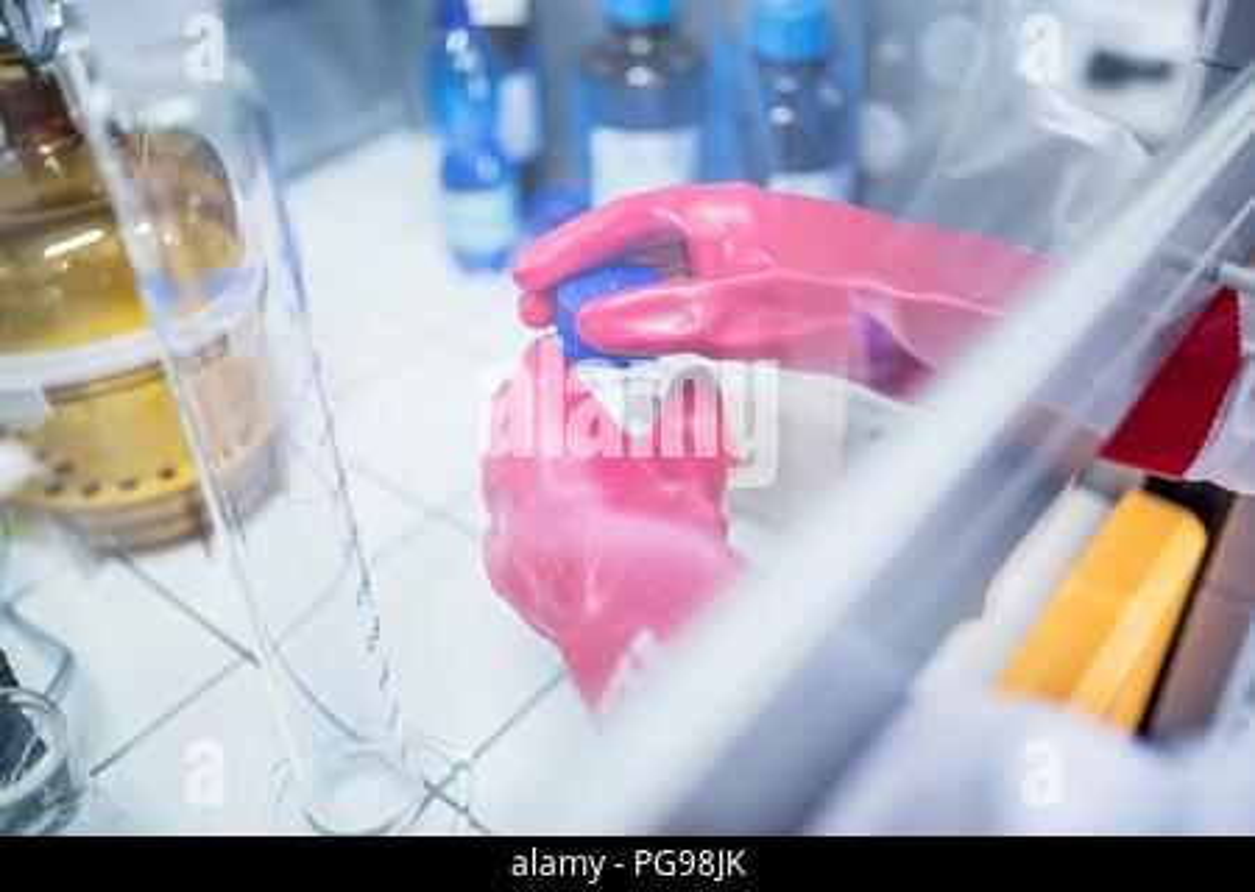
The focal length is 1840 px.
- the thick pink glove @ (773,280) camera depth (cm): 84
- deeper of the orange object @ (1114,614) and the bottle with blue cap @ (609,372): orange object
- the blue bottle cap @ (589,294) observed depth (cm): 86
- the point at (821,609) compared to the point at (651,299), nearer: point at (821,609)
